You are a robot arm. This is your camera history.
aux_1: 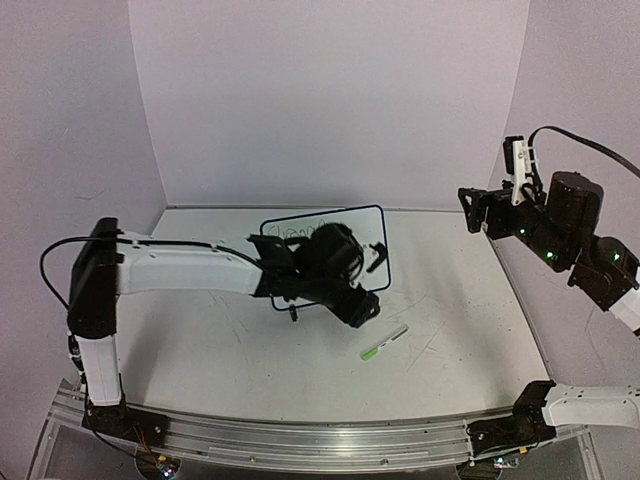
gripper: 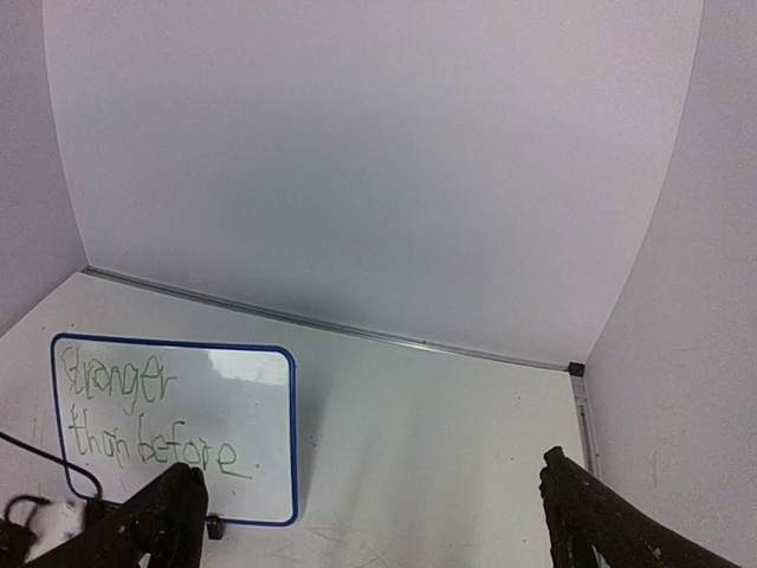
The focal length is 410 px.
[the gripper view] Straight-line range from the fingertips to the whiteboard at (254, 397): 34.1cm.
